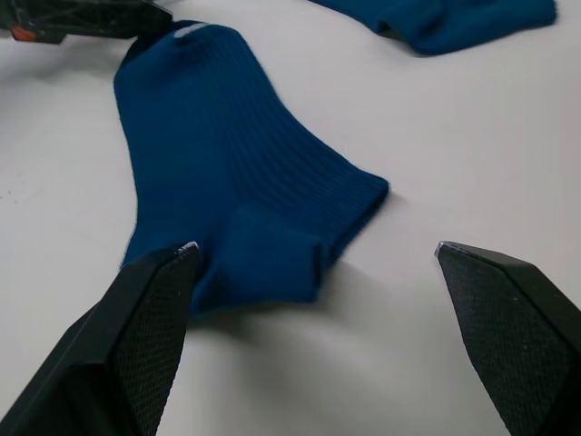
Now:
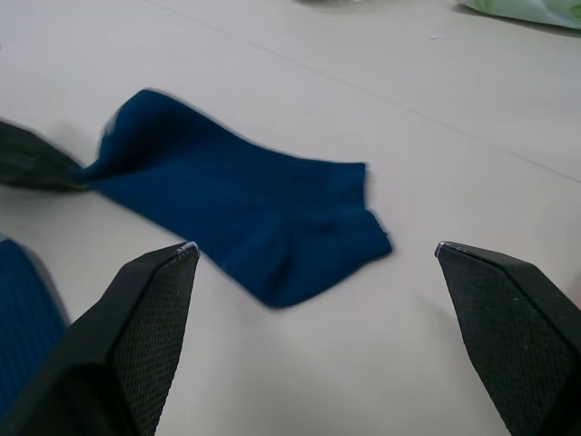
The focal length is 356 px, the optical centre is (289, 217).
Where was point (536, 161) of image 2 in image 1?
out of view
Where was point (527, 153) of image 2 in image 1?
out of view
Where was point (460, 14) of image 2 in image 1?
out of view
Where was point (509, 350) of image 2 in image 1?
on the gripper
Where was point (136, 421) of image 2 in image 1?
on the gripper
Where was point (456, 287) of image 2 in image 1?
on the gripper
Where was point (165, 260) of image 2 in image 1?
on the gripper
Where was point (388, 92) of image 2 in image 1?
out of view
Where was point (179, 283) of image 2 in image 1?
on the gripper
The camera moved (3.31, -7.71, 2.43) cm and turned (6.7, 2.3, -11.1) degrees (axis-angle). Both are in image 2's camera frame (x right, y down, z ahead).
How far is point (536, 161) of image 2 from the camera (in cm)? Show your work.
Match in image 1: out of view, so can't triangulate
Depth by eye ~ 20.5 cm
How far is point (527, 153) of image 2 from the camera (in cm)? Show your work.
Match in image 1: out of view, so can't triangulate
Depth by eye ~ 20.9 cm
